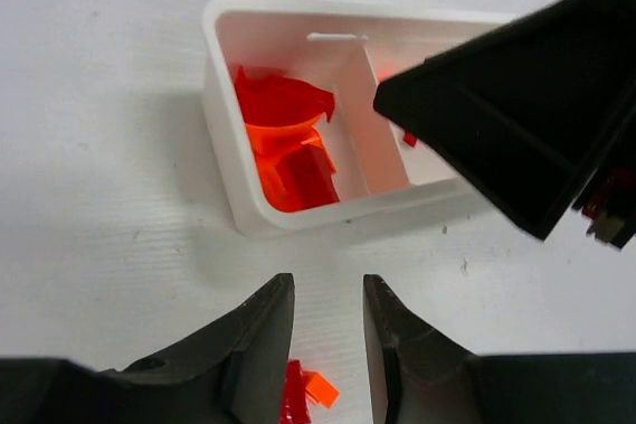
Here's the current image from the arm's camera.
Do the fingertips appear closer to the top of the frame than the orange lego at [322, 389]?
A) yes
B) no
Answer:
A
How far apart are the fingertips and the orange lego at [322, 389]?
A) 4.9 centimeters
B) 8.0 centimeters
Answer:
B
